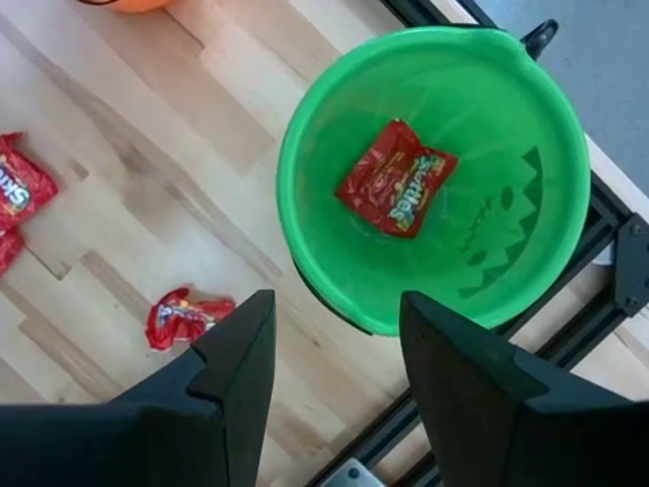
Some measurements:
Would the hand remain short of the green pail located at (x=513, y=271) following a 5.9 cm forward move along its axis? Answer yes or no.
Yes
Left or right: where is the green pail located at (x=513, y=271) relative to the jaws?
Right
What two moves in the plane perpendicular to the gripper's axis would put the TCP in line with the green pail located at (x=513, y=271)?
Right by 11.1 cm, then down by 5.3 cm
